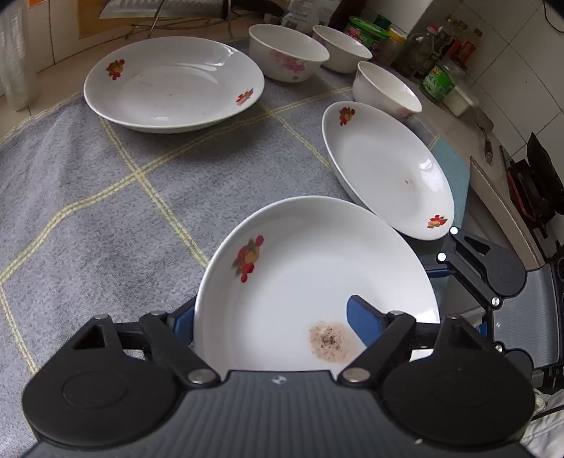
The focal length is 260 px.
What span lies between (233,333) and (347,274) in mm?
93

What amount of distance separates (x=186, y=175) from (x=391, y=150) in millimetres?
247

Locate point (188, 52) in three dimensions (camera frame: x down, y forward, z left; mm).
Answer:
(-221, 244, 111)

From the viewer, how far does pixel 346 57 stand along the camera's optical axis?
12.92 inches

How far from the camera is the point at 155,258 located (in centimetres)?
15.9

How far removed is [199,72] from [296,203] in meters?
0.212

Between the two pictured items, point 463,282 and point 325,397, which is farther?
point 463,282

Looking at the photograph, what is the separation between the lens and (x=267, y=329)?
152 mm

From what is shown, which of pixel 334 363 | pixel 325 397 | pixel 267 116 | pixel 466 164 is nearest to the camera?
pixel 325 397

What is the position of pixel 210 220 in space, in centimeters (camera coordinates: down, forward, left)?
(-1.1, 18.5, 5.1)

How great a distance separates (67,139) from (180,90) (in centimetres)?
12.6

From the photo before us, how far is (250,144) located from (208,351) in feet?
0.594

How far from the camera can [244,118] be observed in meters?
0.244

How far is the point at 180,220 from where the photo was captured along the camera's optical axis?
177 mm

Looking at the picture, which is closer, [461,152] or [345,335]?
[345,335]

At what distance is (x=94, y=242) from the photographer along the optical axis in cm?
14.4

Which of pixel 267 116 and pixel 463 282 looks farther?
pixel 267 116

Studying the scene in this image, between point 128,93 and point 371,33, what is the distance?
1.654 ft

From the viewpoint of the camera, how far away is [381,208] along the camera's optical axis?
247 mm

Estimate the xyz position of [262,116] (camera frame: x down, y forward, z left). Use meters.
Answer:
(-0.126, 0.255, 0.019)

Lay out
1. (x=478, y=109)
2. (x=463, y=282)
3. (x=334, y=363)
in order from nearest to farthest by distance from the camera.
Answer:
(x=334, y=363) → (x=463, y=282) → (x=478, y=109)

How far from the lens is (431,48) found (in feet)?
1.480

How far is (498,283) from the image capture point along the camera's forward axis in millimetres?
154
